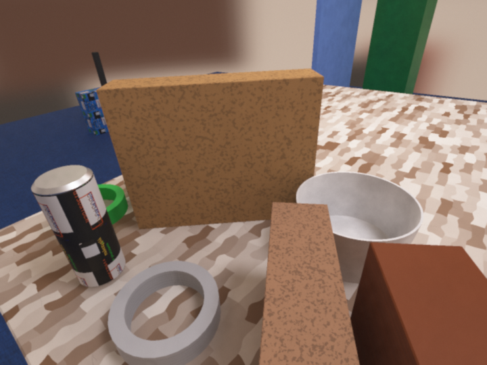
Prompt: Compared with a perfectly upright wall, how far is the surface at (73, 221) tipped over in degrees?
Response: 0

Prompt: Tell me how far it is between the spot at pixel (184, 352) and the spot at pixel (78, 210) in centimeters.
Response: 16.2

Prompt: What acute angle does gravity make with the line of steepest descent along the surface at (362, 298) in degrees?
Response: 0

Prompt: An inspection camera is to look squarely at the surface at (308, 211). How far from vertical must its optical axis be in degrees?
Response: 0

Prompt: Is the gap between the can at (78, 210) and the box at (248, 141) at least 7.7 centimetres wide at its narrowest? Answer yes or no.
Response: No.

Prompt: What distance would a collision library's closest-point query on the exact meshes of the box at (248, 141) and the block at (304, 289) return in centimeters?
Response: 10.2

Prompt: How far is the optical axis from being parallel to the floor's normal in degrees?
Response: 59

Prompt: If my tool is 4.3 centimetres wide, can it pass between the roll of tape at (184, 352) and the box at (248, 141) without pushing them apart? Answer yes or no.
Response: Yes.

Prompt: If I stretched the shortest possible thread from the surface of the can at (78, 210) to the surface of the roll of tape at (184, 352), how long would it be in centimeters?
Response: 3.5

